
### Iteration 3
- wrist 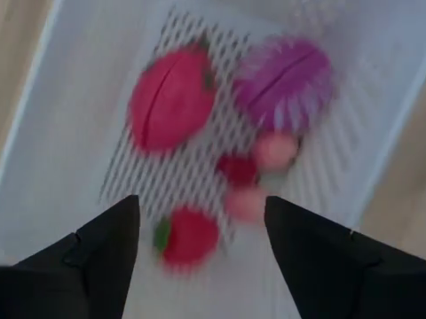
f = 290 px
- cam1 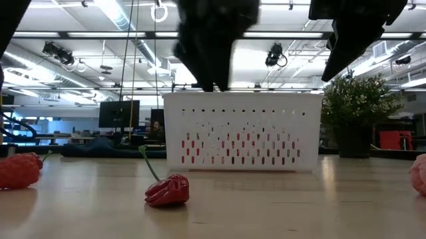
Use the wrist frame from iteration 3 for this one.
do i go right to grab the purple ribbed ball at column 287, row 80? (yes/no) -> yes
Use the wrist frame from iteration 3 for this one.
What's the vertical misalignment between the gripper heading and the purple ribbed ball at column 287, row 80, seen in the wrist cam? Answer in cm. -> up: 4.3

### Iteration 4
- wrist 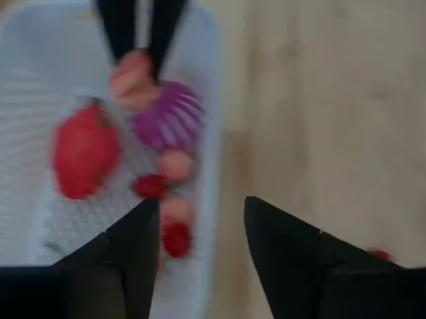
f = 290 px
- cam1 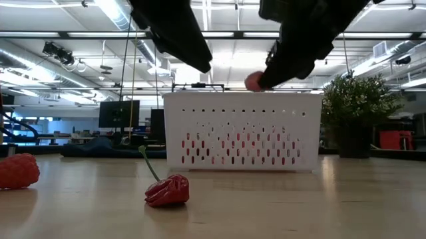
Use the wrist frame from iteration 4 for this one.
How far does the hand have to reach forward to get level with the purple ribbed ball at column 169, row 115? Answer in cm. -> 12.0
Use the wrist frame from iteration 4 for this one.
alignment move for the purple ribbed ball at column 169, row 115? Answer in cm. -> left: 1.6; up: 1.4
